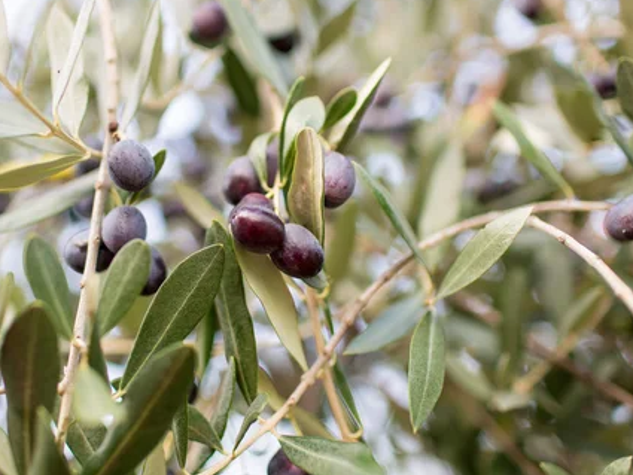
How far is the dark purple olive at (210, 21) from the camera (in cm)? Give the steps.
Edge pixels: (209, 1), (208, 48)
True size ≈ 2.1 cm
Size in the image = √((209 - 208)² + (48 - 1)²) = 47 px
Focal length ≈ 1600 px
Distance from the camera = focal length · true size / size in the image = 1600 · 2.1 / 47 = 71.5 cm
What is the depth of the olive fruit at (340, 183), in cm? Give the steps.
Edge pixels: (335, 151), (335, 208)
True size ≈ 2.1 cm
Size in the image = 208 - 151 = 57 px
Distance from the camera = focal length · true size / size in the image = 1600 · 2.1 / 57 = 58.9 cm
